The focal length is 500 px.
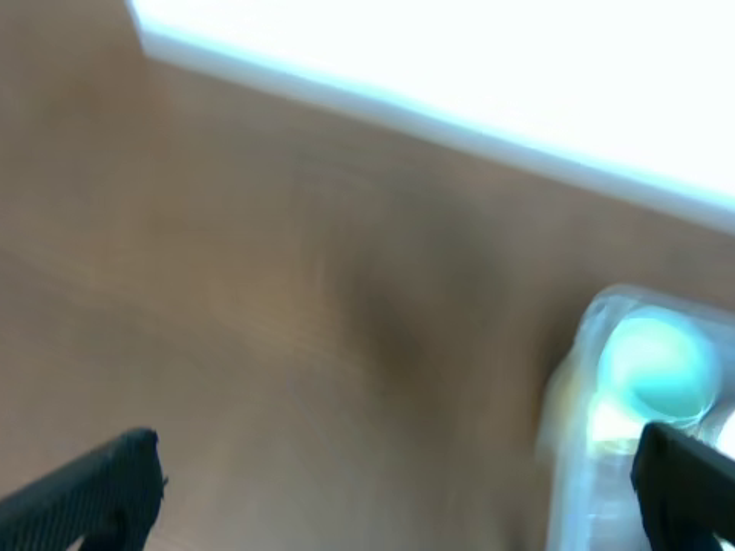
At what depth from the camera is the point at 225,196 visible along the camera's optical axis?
21.44 inches

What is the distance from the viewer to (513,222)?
54.2cm

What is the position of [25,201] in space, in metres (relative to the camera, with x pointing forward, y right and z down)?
(0.530, -0.357, -0.078)

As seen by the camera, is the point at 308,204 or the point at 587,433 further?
the point at 308,204

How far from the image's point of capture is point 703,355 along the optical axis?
33.2 centimetres

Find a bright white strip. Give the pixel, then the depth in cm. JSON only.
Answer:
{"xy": [538, 77], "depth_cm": 52.0}

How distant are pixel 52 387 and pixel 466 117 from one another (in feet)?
1.694

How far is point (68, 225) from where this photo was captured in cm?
51.8

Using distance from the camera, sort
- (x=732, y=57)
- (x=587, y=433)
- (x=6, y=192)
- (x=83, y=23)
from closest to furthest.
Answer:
(x=587, y=433)
(x=732, y=57)
(x=6, y=192)
(x=83, y=23)

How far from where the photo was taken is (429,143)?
0.592 meters

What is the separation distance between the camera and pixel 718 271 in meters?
0.521

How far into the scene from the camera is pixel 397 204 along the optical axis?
548 mm

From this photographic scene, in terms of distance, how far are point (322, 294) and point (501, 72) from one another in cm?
30.7

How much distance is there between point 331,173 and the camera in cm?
56.4

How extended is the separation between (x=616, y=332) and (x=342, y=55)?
447 mm

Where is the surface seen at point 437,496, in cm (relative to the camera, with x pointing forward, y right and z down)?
(40.9, 5.8, 18.4)

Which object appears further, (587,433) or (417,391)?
(417,391)

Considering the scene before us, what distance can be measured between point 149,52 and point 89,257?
30.5cm
